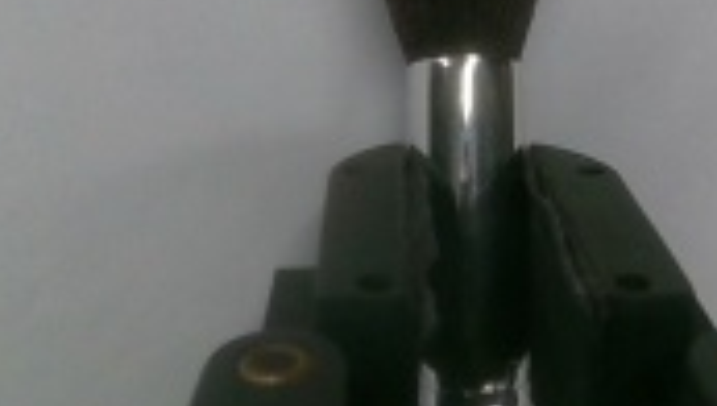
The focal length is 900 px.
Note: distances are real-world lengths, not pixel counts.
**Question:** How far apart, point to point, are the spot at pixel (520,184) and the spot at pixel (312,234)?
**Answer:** about 3.1 cm

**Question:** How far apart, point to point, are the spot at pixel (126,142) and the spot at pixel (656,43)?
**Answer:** about 7.0 cm

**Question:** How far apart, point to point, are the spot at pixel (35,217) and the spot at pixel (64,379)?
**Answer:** about 1.8 cm

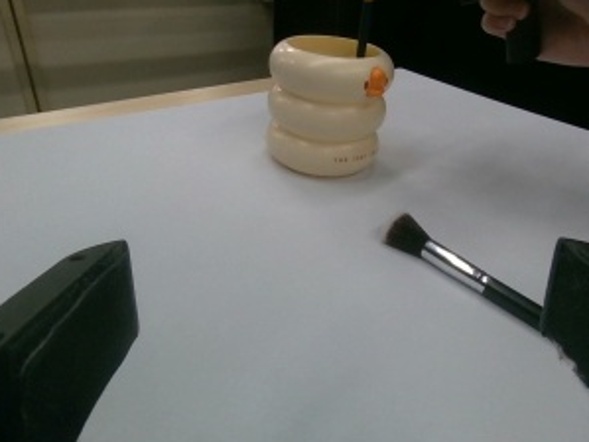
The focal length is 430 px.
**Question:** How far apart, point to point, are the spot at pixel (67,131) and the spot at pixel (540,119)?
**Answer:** about 55.4 cm

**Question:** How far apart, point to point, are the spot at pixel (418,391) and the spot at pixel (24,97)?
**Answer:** about 153.9 cm

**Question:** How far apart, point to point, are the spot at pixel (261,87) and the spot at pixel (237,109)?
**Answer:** about 15.1 cm

